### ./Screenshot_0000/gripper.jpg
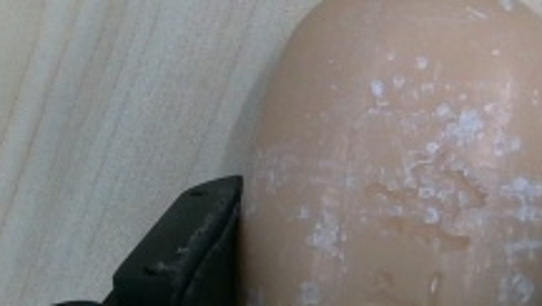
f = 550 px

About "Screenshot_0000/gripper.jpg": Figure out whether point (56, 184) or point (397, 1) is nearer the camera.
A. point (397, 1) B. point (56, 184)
A

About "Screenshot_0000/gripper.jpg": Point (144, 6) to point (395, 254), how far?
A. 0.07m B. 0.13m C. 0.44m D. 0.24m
A

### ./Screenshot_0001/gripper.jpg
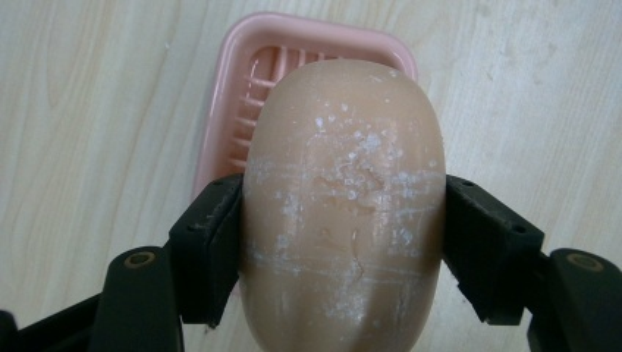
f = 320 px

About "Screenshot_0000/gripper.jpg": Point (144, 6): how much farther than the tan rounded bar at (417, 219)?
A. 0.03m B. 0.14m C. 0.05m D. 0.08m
C

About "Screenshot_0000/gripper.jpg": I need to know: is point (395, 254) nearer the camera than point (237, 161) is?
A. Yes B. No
A

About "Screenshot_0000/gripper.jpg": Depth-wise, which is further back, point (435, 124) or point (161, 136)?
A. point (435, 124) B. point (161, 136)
B

